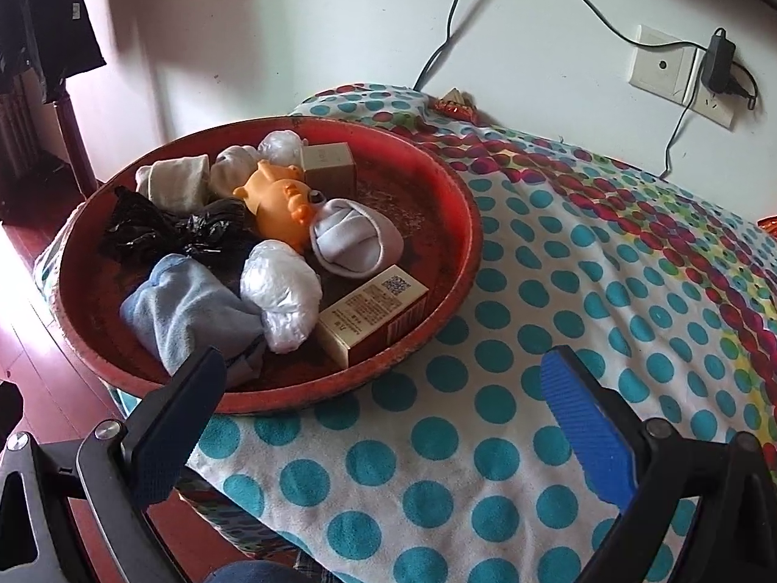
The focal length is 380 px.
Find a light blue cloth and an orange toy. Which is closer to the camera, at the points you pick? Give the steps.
Light blue cloth: pixel (182, 312), depth ≈ 17.1 cm
Orange toy: pixel (274, 196), depth ≈ 25.1 cm
Depths: 17.1 < 25.1
Closer to the camera: light blue cloth
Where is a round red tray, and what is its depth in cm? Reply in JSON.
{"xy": [406, 182], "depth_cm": 35.5}
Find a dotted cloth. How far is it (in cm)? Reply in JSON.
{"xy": [436, 486], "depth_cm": 15.3}
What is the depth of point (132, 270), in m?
0.248
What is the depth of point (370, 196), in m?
0.342
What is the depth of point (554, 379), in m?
0.098
